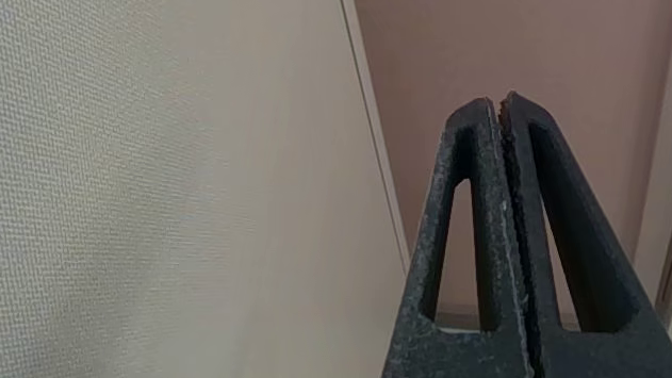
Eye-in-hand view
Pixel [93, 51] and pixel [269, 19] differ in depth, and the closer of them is pixel [93, 51].
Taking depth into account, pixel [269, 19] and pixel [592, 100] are 34.0 cm apart.
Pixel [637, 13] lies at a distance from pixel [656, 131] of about 12.7 cm.
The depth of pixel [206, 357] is 31.6 cm.
